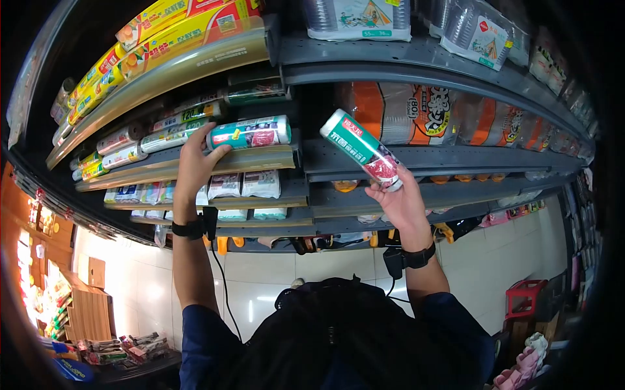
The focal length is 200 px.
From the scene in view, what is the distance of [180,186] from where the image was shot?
31.6 centimetres

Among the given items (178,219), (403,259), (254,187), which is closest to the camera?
(178,219)

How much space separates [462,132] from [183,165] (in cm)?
69.2

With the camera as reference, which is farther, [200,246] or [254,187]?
[254,187]

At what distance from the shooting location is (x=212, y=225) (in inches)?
15.22

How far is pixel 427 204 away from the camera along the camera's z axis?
34.02 inches

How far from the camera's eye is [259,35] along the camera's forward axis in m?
0.168

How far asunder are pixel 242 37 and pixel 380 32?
0.623ft

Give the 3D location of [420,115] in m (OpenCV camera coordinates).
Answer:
(0.263, -0.159, 0.374)

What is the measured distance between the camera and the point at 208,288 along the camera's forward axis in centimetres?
33.9

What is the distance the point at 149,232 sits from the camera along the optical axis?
124.7cm

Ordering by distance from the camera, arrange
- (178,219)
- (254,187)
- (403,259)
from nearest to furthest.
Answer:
(178,219)
(403,259)
(254,187)

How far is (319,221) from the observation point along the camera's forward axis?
990 mm

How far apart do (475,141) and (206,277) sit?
30.28 inches

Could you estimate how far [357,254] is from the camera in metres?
1.317

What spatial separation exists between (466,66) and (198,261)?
0.602 meters

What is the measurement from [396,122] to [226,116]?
1.329ft

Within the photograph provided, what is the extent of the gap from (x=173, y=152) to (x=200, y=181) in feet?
0.673

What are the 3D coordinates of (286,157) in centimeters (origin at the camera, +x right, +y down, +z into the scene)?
(-3.3, -5.6, 38.5)

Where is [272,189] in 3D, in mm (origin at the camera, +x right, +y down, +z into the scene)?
(-95, 12, 603)

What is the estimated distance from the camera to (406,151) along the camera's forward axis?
18.34 inches

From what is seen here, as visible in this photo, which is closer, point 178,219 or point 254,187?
point 178,219
